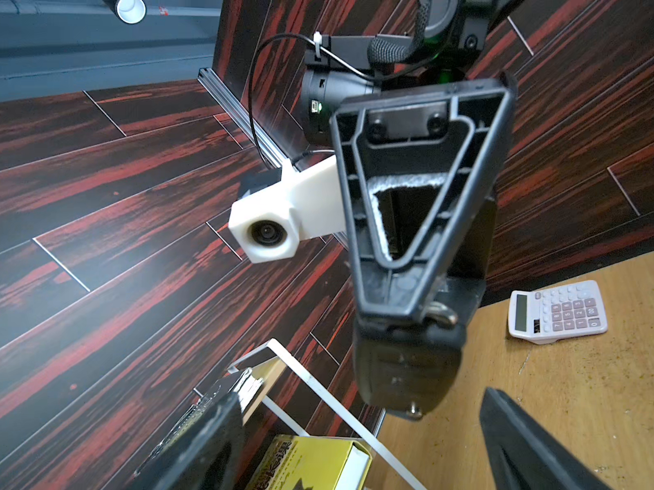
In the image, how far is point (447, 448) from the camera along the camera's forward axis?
0.452 metres

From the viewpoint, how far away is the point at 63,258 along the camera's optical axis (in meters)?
0.498

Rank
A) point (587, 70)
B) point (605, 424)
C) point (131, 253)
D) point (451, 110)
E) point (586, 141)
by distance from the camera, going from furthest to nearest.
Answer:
point (131, 253), point (586, 141), point (587, 70), point (605, 424), point (451, 110)

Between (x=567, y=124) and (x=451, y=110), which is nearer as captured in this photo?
(x=451, y=110)

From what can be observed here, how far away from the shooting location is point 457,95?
3.25 inches

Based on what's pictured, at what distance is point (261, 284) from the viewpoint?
0.650 meters

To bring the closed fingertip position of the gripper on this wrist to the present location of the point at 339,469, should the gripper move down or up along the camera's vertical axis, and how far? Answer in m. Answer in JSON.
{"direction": "down", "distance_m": 0.200}

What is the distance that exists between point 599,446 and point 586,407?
0.158 feet

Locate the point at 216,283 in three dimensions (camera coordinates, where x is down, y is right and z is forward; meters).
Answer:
(0.075, -0.225, 0.599)

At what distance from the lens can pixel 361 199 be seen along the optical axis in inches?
3.43

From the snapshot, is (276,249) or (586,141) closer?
(276,249)

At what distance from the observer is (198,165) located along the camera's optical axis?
2.310 ft

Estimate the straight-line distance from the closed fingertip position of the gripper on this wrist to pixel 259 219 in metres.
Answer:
0.097

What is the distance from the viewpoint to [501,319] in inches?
22.26

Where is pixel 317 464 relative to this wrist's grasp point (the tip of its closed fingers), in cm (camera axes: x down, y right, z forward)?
(22.0, -2.2, 26.9)

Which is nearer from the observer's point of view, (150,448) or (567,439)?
(567,439)

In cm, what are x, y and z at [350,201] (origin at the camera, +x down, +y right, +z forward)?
(-1.3, 0.8, 8.7)

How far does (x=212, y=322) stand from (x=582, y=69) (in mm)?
754

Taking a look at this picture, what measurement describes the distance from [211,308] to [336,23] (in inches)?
23.38

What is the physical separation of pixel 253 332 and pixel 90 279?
0.923 feet

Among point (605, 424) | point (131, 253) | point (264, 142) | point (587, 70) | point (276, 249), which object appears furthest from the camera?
point (264, 142)

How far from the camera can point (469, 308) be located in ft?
0.426

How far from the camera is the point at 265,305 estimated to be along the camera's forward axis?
632 millimetres

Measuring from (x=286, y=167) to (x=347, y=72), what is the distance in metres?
0.087

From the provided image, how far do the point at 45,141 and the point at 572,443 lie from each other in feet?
3.126

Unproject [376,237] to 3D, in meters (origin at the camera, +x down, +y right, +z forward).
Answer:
(-0.002, 0.015, 0.081)

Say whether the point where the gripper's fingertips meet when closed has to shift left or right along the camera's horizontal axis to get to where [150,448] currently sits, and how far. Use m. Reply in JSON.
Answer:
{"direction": "left", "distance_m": 0.274}
